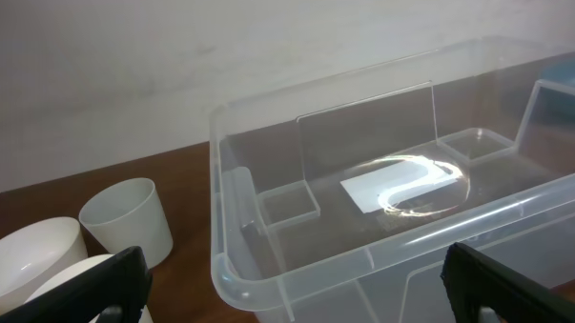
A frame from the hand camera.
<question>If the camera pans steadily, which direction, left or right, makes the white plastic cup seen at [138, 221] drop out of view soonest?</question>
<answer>right</answer>
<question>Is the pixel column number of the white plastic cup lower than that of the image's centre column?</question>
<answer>yes</answer>
